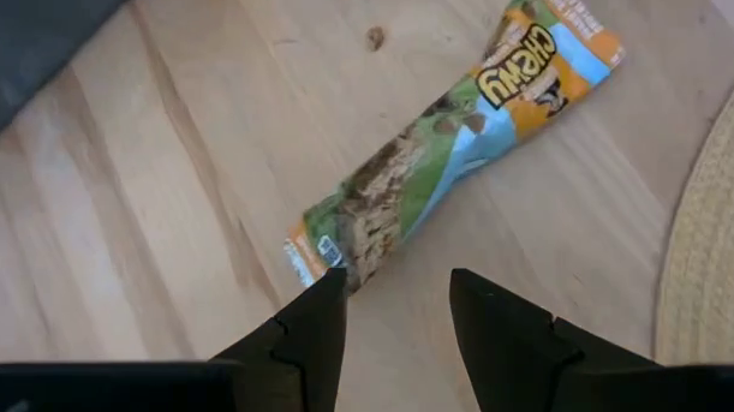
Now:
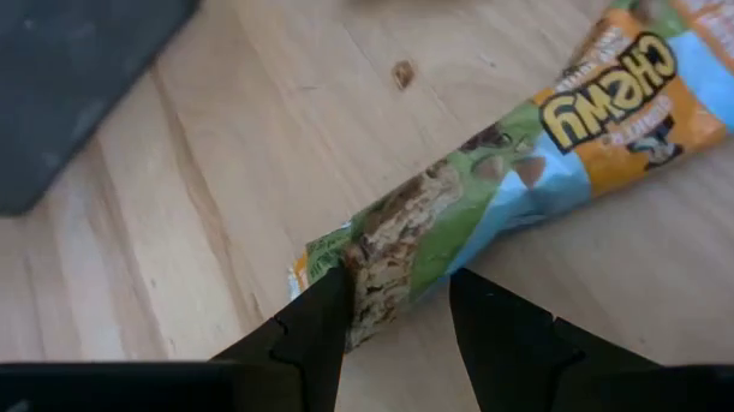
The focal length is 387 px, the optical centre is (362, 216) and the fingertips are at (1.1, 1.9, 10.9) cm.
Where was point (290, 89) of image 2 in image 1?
[274, 41]
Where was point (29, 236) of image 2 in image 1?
out of view
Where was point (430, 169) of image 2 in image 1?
[402, 133]
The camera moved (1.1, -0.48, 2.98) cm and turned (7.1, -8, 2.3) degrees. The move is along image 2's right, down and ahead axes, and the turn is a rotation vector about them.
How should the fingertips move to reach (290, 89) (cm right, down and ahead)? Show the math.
Same point in image 1: (274, 41)
Lens distortion: small
With the camera's turn undone = (274, 41) rotated by (-7.1, 8, -2.3) degrees = (327, 101)
Shift in x = 327 - 290 = 37 px
Pixels from centre = 327 - 362 = -35 px
Depth = (focal length * move right - pixels from centre * move ahead) / shift = (387 * 1.1 - (-35) * 2.98) / 37 = (425.7 - (-104.3)) / 37 = 530 / 37 = 14.3 cm
Right of the camera = (x - centre x) * depth / focal length = (290 - 362) * 14.3 / 387 = -2.7 cm
Down from the camera = (y - centre y) * depth / focal length = (89 - 216) * 14.3 / 387 = -4.7 cm
From the fingertips = (right, down, depth) - fingertips = (-2.7, -4.7, 14.3) - (1.1, 1.9, 10.9) = (-3.8, -6.6, 3.4) cm
Would the fingertips close on that exact spot? no
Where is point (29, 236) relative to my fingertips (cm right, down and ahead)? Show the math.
Same point in image 1: out of view, so can't triangulate
Estimated depth ≈ 20.2 cm
Right of the camera ≈ -17.6 cm
Down from the camera ≈ 1.0 cm
From the fingertips = (right, down, depth) - fingertips = (-17.6, 1.0, 20.2) - (1.1, 1.9, 10.9) = (-18.7, -0.9, 9.3) cm
Would the fingertips close on that exact spot? no
